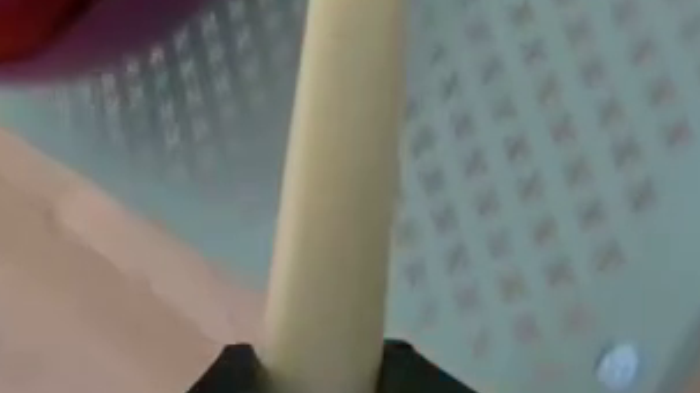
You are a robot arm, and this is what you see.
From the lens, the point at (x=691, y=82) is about 7.4 inches away.
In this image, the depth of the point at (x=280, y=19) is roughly 9.5 inches.
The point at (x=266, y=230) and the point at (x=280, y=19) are 2.7 inches apart.
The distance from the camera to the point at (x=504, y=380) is 7.5 inches.
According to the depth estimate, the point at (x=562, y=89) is 7.9 inches from the camera.
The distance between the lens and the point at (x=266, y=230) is 9.0 inches.
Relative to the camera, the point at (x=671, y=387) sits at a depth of 7.1 inches.
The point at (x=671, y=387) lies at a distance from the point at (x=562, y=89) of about 3.0 inches.
